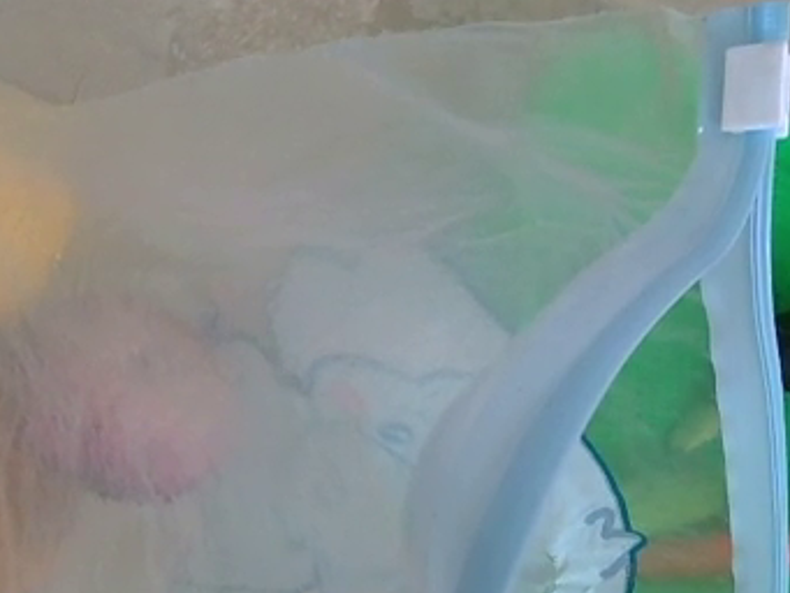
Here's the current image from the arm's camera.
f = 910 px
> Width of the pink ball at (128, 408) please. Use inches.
I'd put it at 2.9 inches.
